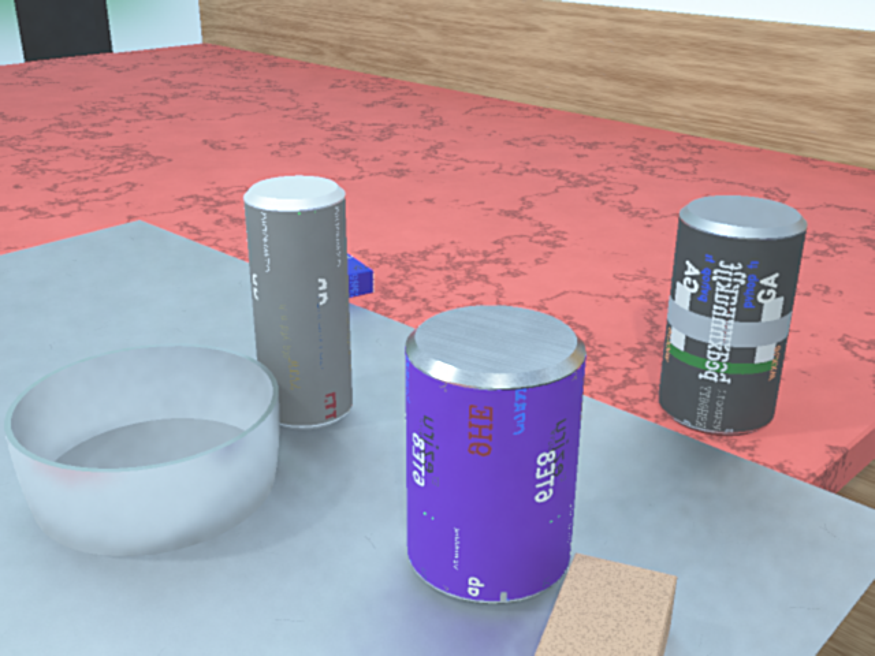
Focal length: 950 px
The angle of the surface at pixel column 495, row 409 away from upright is 0°.
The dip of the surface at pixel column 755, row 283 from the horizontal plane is 90°.
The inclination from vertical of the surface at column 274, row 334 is 0°.
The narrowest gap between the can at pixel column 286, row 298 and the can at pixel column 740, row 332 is 7.0 in.
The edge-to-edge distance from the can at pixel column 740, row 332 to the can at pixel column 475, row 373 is 4.9 in.
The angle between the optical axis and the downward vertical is 66°.
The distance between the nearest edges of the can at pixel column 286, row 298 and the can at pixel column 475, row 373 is 4.0 in.
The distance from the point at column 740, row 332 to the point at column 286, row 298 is 9.4 in.
